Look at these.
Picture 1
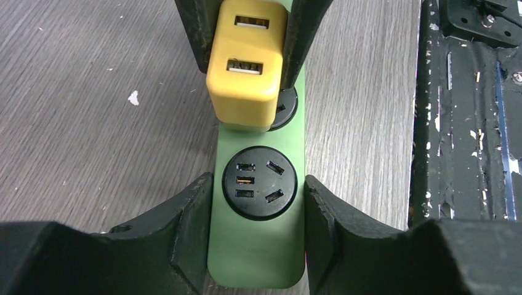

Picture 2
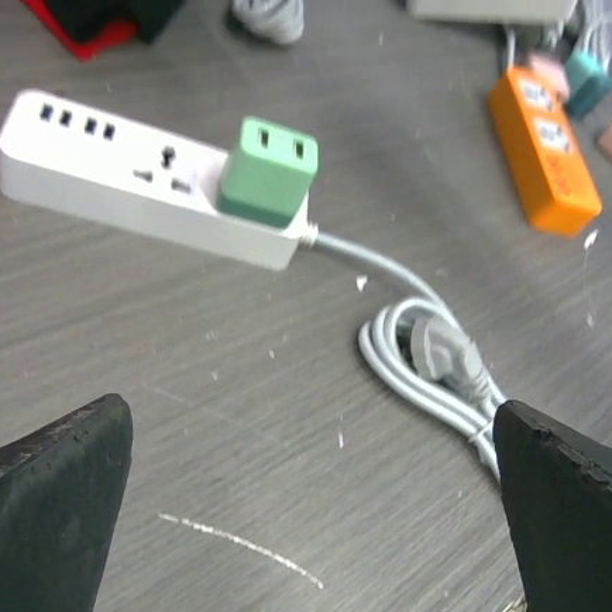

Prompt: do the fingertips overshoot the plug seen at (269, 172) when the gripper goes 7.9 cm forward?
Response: no

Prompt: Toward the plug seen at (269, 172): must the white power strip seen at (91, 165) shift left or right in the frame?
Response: right

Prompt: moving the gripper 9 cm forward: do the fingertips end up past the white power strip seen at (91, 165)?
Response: no

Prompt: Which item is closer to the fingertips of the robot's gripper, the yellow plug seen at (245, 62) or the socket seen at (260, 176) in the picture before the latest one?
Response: the socket

